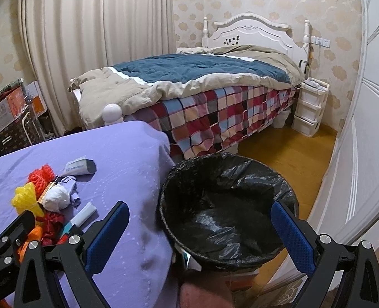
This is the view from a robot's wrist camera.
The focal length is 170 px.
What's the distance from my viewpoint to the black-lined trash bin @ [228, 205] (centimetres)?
It's 40.6 cm away.
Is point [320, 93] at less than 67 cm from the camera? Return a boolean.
false
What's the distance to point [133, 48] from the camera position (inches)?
The depth is 73.8 in.
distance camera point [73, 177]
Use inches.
Approximately 9.9 in.
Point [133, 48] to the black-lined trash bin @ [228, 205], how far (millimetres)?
approx 2273 mm
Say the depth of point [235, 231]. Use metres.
Point [235, 231] sits about 0.366 m away.
